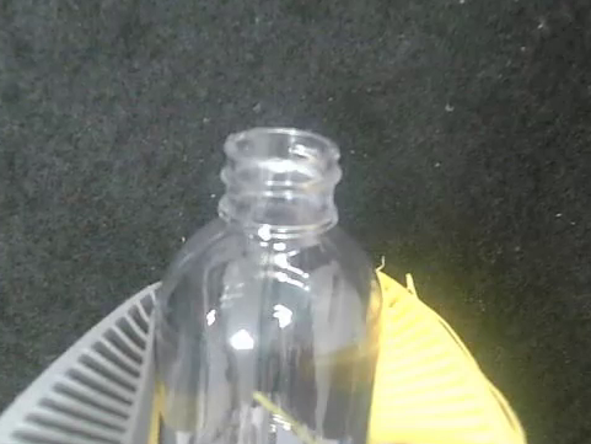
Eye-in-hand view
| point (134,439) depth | 8.6 centimeters |
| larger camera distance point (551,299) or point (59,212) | point (551,299) |
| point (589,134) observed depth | 13.5 centimeters |
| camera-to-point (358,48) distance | 12.2 centimeters |
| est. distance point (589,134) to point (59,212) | 12.5 centimeters |
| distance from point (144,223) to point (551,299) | 10.5 centimeters |
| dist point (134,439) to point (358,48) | 8.9 centimeters |
